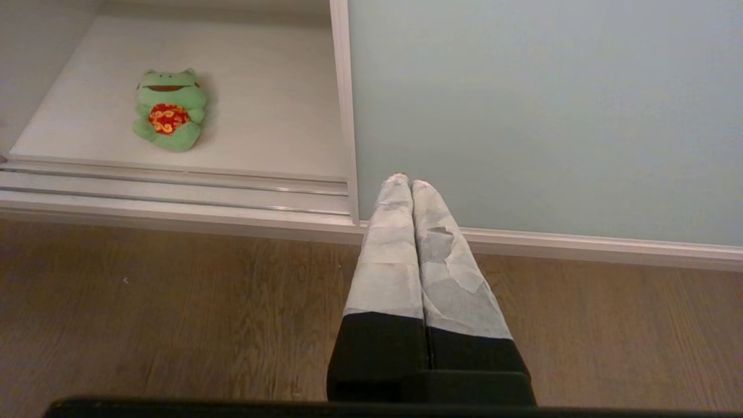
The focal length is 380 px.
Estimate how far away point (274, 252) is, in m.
0.733
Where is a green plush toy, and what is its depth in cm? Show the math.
Pixel: (171, 96)
Endpoints: (165, 148), (174, 72)
Span in the image = √((174 - 165)² + (148 - 72)²) = 77 px
Real span ≈ 15.5 cm
Distance from the camera = focal length × real span / span in the image = 380 × 15.5 / 77 = 76.5 cm
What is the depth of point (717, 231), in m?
0.649
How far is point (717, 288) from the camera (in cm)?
73.5
